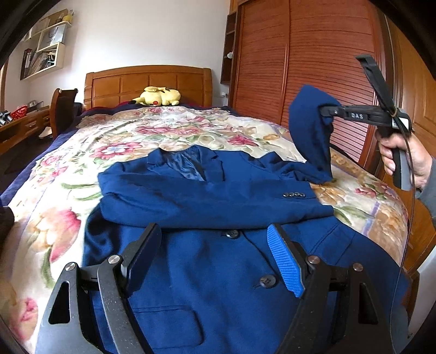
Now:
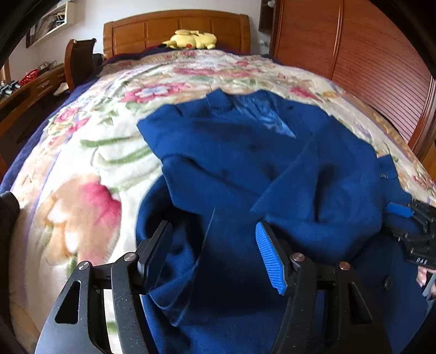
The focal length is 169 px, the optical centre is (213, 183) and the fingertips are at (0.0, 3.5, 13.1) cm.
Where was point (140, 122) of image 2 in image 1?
[99, 175]
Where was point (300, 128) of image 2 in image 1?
[215, 172]
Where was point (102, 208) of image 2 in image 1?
[70, 223]
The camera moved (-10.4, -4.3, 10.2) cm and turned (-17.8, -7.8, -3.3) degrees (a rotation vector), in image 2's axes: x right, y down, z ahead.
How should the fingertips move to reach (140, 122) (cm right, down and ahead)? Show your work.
In image 1: (99, 175)
Lens distortion: too large to triangulate
Depth ≈ 24.0 cm
Right of the camera ≈ -11.6 cm
Down from the camera ≈ -9.7 cm
From the fingertips = (right, down, depth) - fingertips = (-11.6, -9.7, 24.0) - (0.0, 3.5, 13.1) = (-11.6, -13.2, 10.9) cm
Between the fingers? no
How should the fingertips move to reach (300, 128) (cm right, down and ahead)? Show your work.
In image 1: (215, 172)
Lens distortion: too large to triangulate
Depth ≈ 27.7 cm
Right of the camera ≈ 16.6 cm
Down from the camera ≈ -10.3 cm
From the fingertips = (right, down, depth) - fingertips = (16.6, -10.3, 27.7) - (0.0, 3.5, 13.1) = (16.6, -13.8, 14.6) cm
Between the fingers? no
